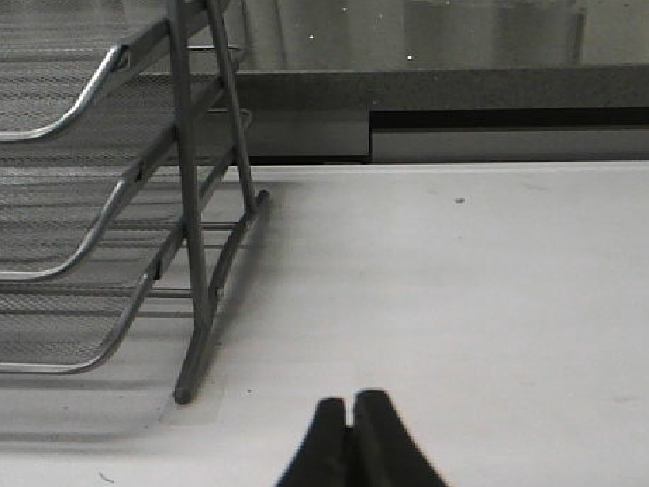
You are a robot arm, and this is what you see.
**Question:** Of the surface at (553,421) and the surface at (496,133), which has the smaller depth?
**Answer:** surface at (553,421)

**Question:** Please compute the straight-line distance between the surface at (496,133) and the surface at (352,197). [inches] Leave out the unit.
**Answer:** 6.4

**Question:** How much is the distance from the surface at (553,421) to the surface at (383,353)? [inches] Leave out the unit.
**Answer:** 4.2

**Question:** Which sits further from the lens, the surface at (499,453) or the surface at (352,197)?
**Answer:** surface at (352,197)

